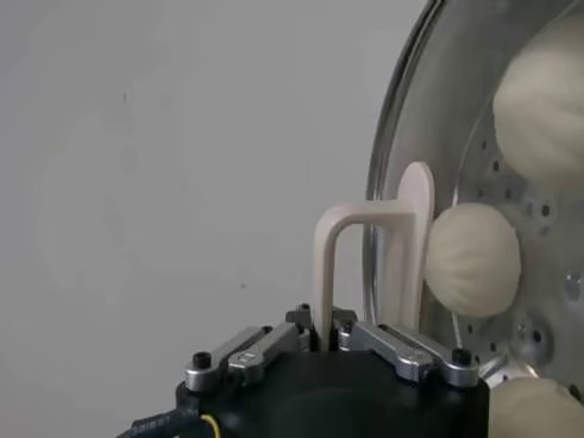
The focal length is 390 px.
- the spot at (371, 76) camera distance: 48 cm
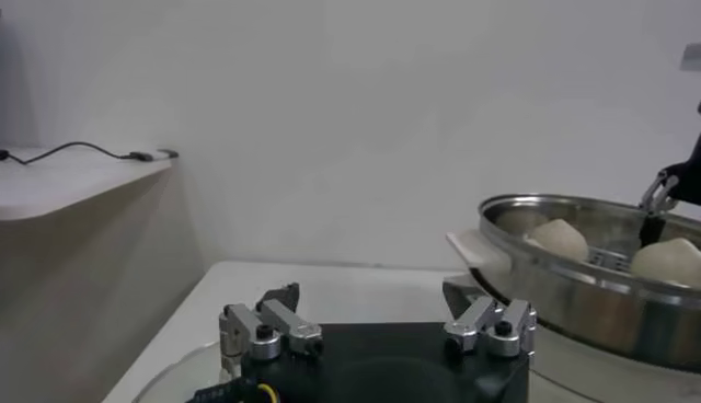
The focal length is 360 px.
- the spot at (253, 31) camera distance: 64 cm
